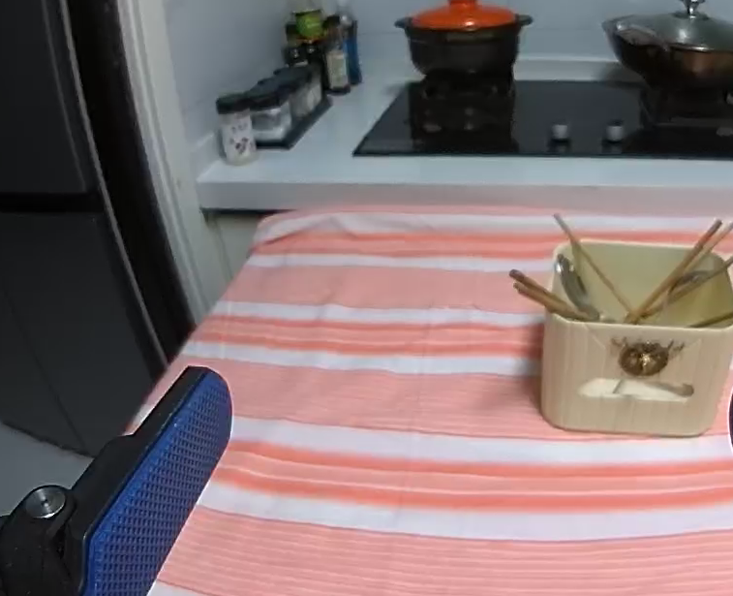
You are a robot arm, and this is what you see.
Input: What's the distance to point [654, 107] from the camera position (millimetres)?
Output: 926
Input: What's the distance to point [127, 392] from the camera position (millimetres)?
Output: 1237
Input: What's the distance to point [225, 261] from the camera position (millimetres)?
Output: 1036
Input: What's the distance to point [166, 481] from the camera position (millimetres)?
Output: 94
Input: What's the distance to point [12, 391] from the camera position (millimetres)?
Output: 1469
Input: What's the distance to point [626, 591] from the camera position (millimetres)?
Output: 364
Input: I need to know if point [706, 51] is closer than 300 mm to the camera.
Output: No.
